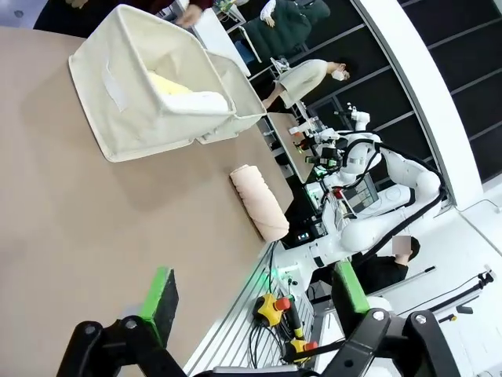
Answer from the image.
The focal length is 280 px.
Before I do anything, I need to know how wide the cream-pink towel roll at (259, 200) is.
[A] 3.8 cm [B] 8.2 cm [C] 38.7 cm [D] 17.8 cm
B
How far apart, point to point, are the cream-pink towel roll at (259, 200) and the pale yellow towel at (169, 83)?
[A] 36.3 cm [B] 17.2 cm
A
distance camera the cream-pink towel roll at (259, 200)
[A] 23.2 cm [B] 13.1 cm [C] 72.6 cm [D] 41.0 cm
C
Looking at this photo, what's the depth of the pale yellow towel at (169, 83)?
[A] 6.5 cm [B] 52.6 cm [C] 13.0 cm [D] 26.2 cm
B
